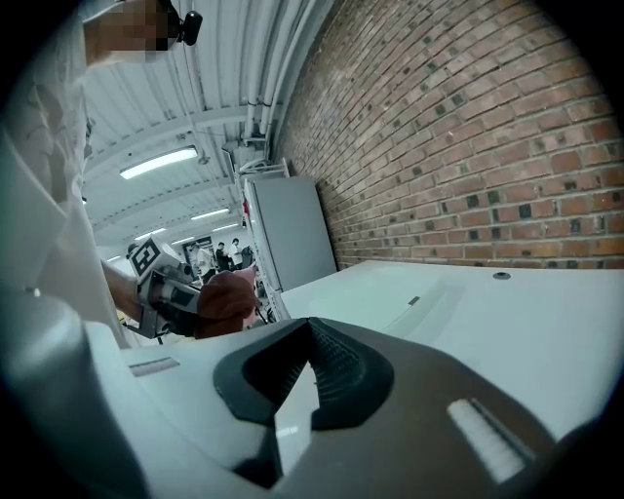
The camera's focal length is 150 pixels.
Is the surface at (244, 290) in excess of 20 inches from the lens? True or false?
False.
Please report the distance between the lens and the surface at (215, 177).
About 2.864 metres.
